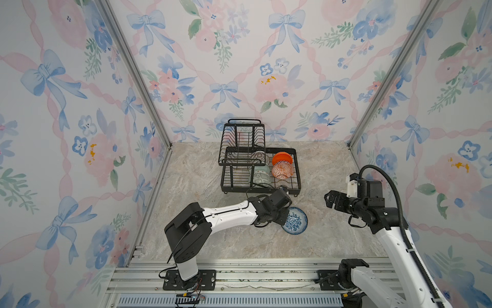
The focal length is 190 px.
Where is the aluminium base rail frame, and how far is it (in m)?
(240, 282), 0.754 m
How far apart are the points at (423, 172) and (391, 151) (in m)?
0.195
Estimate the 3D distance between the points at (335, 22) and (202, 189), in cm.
96.3
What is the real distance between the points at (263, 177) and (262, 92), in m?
0.450
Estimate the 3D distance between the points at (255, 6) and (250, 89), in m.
0.337
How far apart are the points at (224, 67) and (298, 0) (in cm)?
38.9
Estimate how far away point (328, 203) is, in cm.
70.7
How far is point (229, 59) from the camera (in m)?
0.880
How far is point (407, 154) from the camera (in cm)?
83.3
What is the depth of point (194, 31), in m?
0.792
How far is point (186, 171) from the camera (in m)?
1.091
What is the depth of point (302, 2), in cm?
72.8
